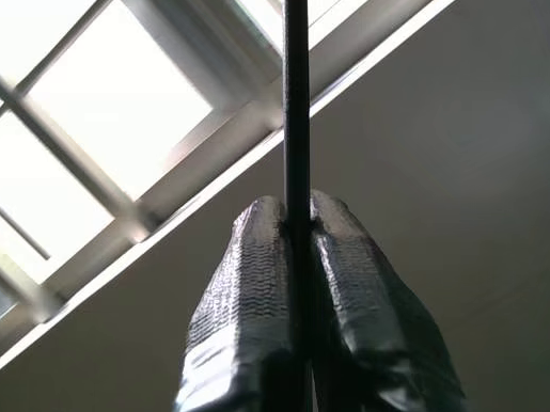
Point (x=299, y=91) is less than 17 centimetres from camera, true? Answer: yes
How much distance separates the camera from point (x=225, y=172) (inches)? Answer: 16.6 inches
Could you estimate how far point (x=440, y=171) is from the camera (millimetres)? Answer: 356 millimetres
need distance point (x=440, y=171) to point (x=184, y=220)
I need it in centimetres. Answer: 21.8 centimetres
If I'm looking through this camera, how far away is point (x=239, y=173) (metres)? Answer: 0.361 metres
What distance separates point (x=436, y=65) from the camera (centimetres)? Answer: 32.8 centimetres
